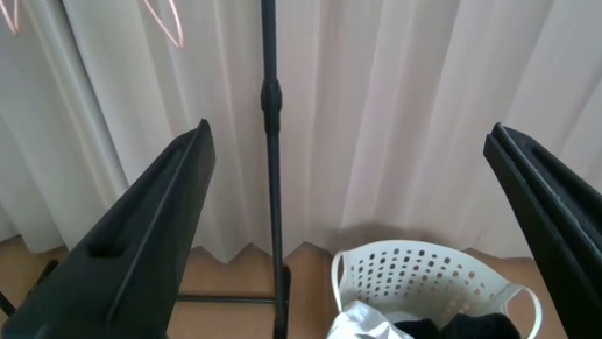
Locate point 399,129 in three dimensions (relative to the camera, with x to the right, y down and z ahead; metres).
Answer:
(0.263, -0.104, 0.982)

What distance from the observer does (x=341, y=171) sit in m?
1.079

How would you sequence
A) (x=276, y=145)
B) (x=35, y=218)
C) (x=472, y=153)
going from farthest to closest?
(x=35, y=218), (x=472, y=153), (x=276, y=145)

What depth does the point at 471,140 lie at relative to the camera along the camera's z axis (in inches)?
38.53

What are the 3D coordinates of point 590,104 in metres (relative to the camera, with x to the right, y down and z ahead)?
(0.704, -0.158, 0.863)

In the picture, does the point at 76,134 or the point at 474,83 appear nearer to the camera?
the point at 474,83

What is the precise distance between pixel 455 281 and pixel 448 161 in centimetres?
33.6

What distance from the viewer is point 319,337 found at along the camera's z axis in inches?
45.90

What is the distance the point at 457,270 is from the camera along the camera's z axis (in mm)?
1021

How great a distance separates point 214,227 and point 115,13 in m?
0.674

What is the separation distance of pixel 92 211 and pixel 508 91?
1.225 meters

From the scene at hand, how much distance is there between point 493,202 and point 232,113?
838 mm

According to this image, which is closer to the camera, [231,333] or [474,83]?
[474,83]

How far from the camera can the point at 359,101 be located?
903 millimetres

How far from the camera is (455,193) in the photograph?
3.738 feet

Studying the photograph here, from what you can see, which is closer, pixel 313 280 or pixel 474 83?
pixel 474 83

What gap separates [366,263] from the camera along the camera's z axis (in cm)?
102.1

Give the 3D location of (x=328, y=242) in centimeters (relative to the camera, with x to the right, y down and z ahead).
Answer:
(10.1, 25.6, 133.0)

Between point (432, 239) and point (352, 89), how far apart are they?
70.3 cm

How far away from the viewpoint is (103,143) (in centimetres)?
97.3

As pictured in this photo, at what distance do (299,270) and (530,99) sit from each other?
888mm

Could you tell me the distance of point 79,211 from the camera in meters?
1.180

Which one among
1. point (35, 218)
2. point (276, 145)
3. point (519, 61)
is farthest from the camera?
point (35, 218)
